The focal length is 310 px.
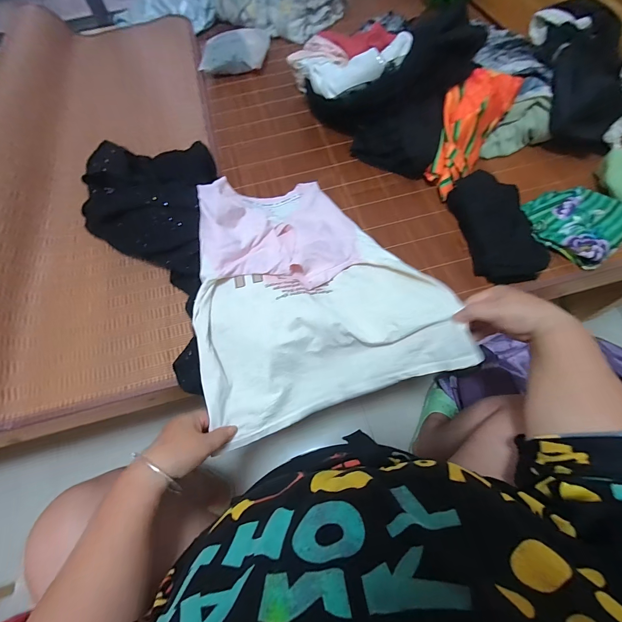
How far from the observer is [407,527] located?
21.6 centimetres

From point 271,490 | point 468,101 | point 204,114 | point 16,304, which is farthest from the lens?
point 204,114

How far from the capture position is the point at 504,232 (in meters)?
0.508

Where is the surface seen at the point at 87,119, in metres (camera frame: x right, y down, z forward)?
(-0.586, -0.501, 0.816)

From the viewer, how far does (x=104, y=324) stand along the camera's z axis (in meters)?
0.536

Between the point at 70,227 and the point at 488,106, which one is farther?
the point at 70,227

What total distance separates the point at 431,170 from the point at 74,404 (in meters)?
0.741

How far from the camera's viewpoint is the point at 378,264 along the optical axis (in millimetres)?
525

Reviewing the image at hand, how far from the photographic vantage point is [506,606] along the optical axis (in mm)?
167

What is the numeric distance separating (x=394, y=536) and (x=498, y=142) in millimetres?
746

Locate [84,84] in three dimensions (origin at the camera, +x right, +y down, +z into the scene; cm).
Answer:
(-65.1, -65.1, 89.6)

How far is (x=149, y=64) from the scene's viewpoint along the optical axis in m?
0.962

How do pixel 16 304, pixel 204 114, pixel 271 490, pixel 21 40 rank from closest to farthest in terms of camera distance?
pixel 271 490 < pixel 16 304 < pixel 204 114 < pixel 21 40

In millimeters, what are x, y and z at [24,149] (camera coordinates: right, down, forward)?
(-642, -361, 697)

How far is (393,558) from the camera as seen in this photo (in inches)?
8.18

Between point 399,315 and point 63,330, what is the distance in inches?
22.18

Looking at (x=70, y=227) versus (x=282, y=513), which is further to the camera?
(x=70, y=227)

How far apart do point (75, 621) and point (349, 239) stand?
0.554 m

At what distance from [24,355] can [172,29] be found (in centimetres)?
115.2

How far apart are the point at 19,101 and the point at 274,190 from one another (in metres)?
0.731

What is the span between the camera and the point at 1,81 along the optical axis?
2.713 feet

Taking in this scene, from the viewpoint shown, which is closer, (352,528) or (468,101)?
(352,528)

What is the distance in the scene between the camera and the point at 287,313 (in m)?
0.467
